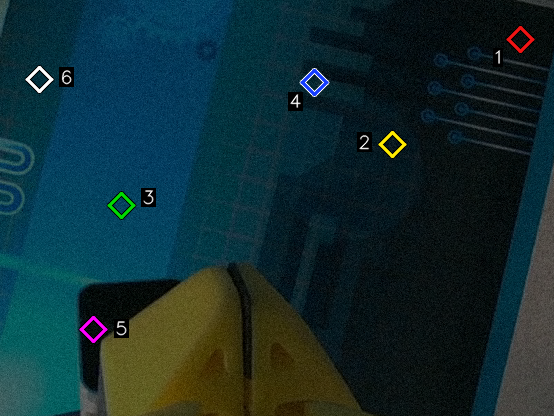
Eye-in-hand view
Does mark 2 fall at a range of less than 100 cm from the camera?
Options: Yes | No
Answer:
Yes
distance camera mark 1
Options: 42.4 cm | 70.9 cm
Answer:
70.9 cm
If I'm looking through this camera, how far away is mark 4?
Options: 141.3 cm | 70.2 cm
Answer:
70.2 cm
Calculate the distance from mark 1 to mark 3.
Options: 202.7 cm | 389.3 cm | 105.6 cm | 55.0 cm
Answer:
55.0 cm
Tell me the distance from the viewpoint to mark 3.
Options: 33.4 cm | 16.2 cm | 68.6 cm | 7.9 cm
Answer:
68.6 cm
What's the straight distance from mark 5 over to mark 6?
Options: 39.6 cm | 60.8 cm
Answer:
60.8 cm
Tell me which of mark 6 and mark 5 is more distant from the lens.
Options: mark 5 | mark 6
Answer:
mark 6
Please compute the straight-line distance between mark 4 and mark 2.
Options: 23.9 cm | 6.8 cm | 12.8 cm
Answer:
12.8 cm
